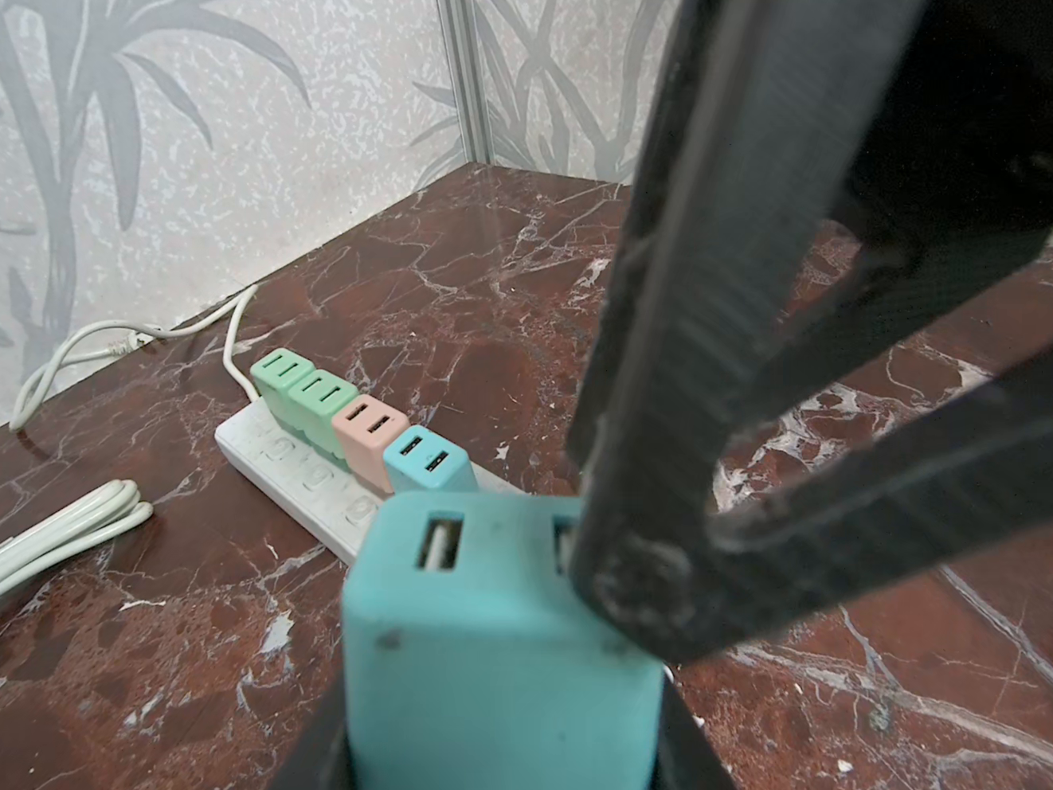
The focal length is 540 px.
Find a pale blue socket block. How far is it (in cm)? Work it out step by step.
Position in the image: (502, 695)
Endpoints: (345, 671), (662, 673)
Size in the image = sqrt((662 - 345)**2 + (673 - 671)**2) = 317 px
True size ~ 3.8 cm
Depth = focal length * true size / size in the image = 540 * 3.8 / 317 = 6.5 cm
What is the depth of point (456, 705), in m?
0.065
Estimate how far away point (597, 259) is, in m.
0.525
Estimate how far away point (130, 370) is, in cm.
49.6
